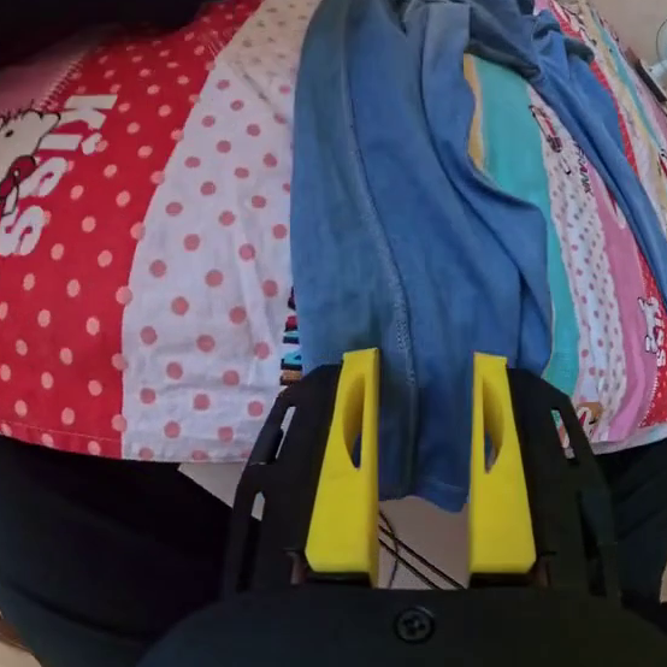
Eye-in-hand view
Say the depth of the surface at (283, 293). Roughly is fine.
19 centimeters.

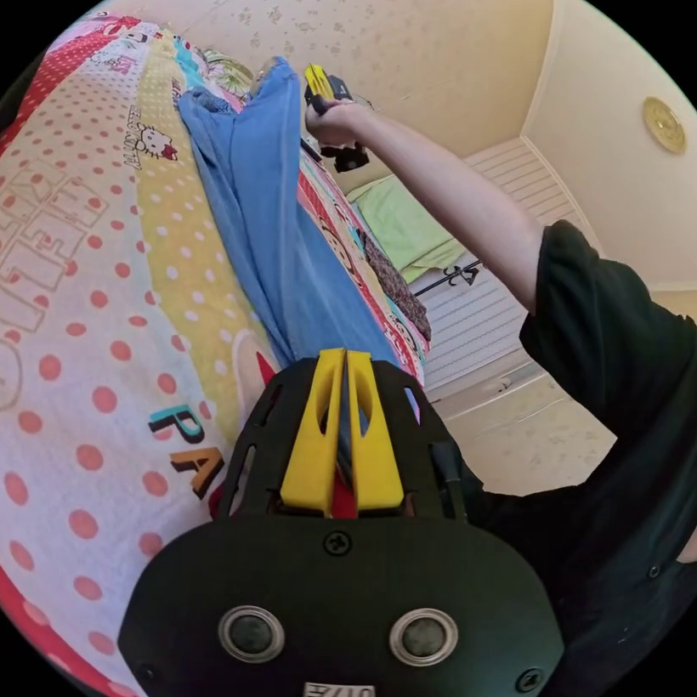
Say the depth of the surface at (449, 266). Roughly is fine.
226 centimeters.

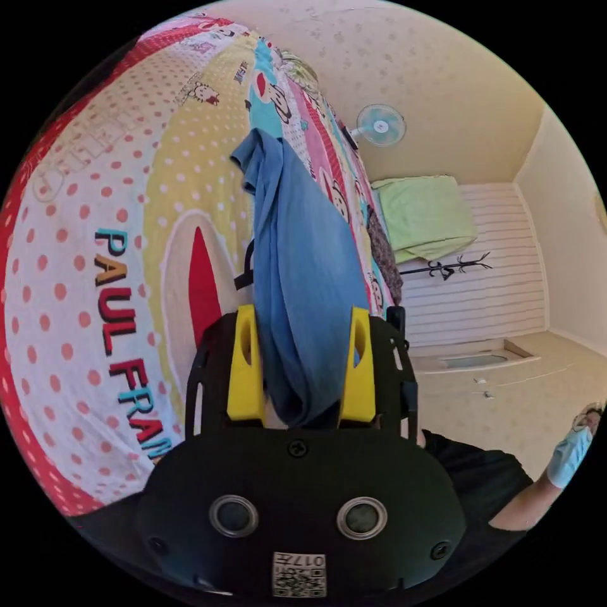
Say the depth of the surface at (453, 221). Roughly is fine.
151 centimeters.

